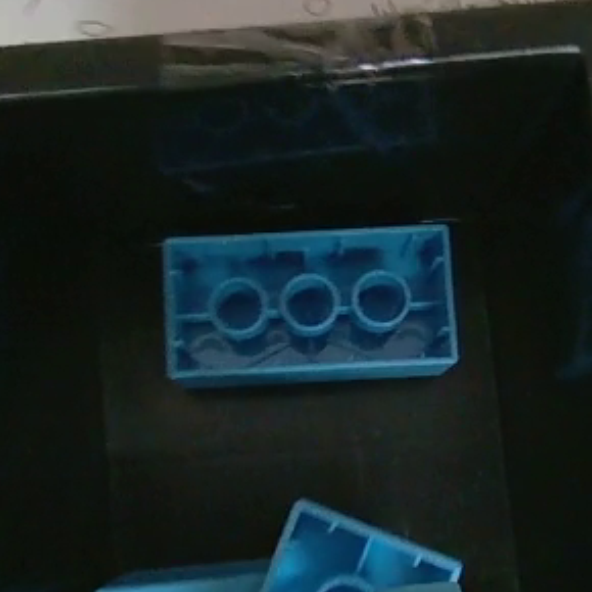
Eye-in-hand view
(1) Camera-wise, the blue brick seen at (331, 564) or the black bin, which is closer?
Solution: The blue brick.
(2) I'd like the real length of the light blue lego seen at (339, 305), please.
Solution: 65 mm.
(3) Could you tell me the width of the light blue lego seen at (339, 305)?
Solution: 33 mm.
